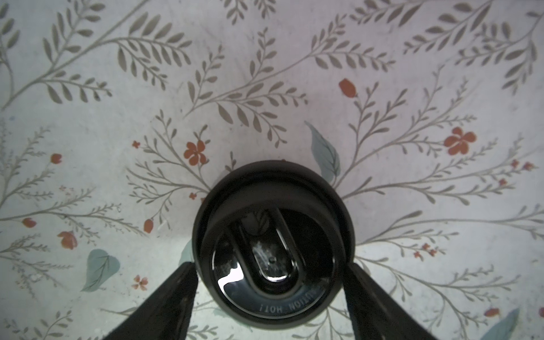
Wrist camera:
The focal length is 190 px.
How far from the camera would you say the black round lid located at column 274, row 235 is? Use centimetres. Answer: 9.3 cm
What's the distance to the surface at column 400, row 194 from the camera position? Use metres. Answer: 0.106 m
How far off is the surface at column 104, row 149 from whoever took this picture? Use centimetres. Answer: 10.7 cm
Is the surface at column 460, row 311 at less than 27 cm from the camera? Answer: yes
